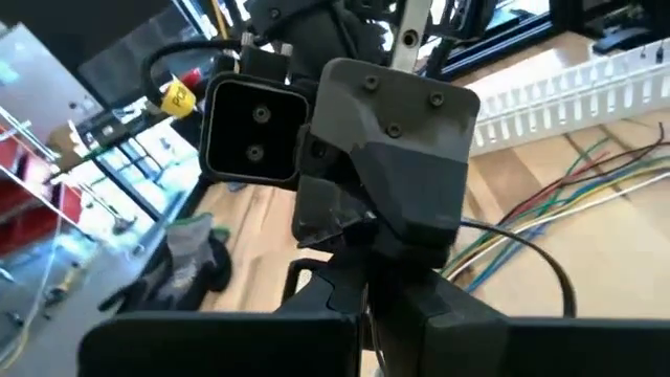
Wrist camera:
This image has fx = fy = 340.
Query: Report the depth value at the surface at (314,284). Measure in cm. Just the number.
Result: 7.1
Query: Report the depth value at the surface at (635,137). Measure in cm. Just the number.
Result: 32.2
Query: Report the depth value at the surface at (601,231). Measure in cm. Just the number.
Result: 26.9
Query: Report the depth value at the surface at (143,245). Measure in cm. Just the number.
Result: 274.6
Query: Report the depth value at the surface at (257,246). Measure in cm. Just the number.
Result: 47.6
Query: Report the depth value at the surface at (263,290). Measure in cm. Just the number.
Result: 40.0
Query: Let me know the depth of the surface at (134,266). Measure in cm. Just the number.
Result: 253.3
